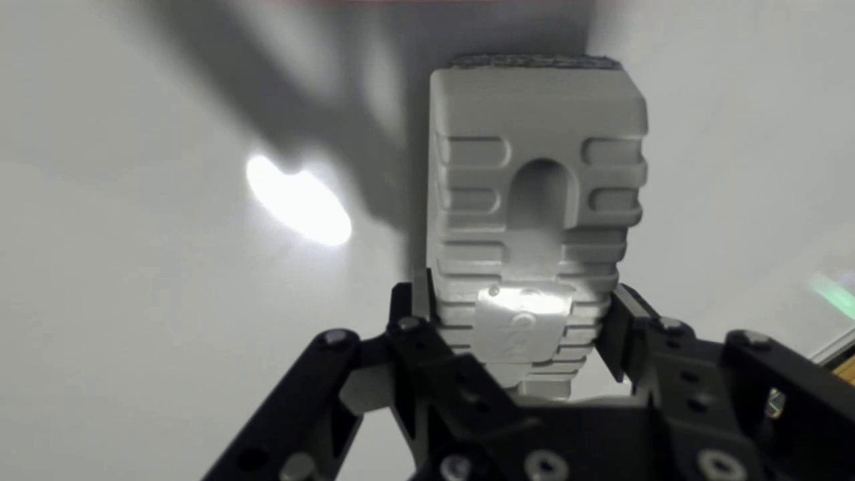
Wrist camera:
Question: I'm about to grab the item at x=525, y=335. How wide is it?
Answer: 0.029 metres

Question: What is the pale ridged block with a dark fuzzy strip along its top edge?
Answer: It looks like a whiteboard eraser.

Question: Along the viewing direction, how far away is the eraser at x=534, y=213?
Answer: 0.136 metres

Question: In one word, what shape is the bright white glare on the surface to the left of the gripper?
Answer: Oval

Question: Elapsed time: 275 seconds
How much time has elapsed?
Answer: 275 seconds have elapsed.

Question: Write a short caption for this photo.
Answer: A black robotic gripper holds a pale ridged eraser against a shiny white surface.

